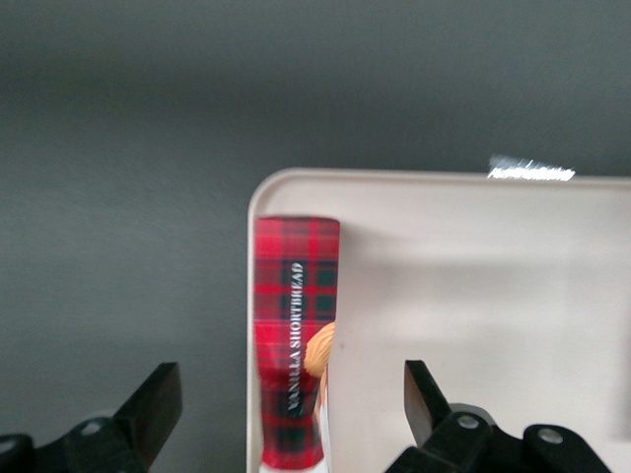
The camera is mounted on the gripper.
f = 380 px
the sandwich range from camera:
Not in the image.
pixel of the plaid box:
294,325
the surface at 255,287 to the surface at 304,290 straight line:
2.3cm.
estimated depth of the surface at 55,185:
27.7cm.
